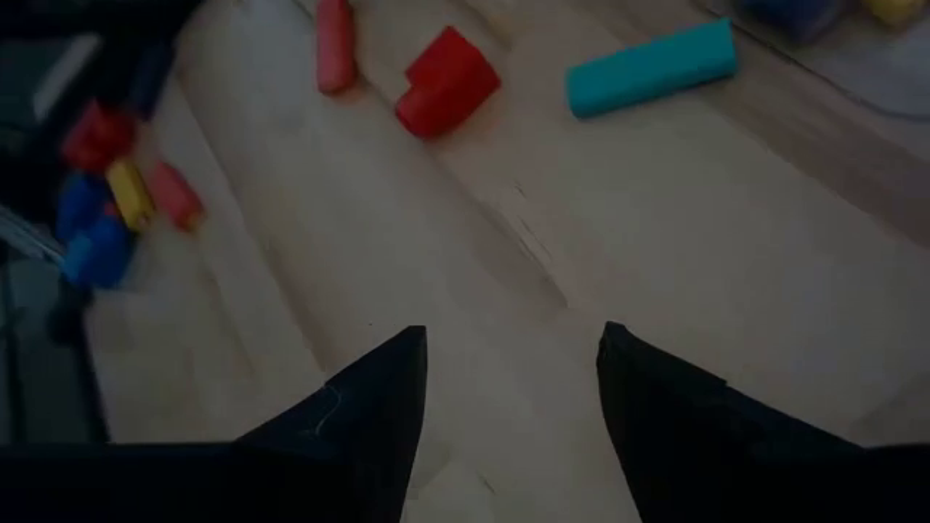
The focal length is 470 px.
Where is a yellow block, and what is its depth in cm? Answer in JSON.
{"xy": [127, 186], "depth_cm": 41.0}
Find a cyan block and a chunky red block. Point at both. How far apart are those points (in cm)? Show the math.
Cyan block: pixel (686, 58), depth ≈ 21.6 cm
Chunky red block: pixel (454, 79), depth ≈ 25.6 cm
Difference in the image plane ≈ 10.9 cm
Depth difference = 25.6 − 21.6 = 4.0 cm
Distance = √(difference in the image plane² + depth difference²) = √(10.9² + 4.0²) = 11.6 cm
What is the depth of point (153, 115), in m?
0.453
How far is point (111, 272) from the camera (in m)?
0.400
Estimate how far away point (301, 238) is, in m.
0.320
